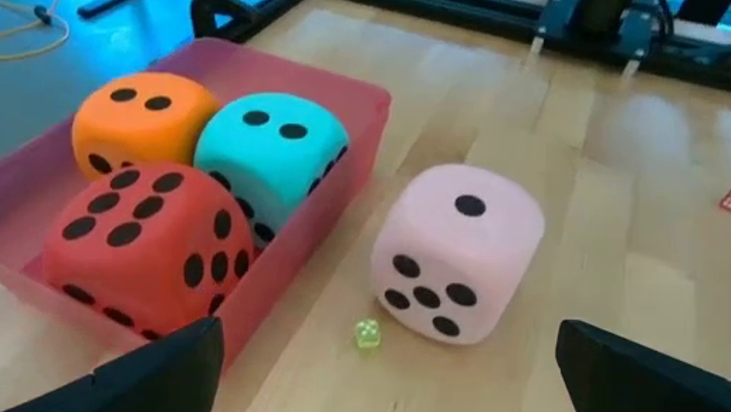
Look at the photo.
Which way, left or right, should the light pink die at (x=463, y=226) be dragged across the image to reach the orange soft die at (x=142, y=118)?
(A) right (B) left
B
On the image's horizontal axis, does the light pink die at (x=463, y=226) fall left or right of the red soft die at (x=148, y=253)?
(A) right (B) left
A
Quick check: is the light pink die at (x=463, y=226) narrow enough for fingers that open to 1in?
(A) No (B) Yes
A
